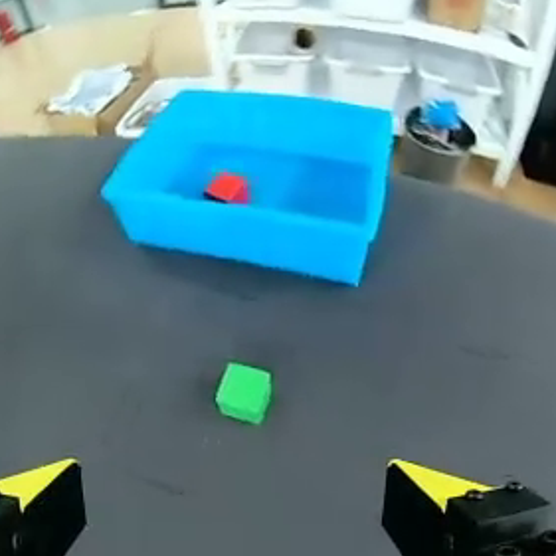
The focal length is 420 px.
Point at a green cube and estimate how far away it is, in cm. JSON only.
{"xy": [242, 392], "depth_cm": 27.0}
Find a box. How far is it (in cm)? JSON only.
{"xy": [236, 238], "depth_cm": 32.8}
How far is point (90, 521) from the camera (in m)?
0.262
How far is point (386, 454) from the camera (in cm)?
26.6
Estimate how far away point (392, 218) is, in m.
0.366
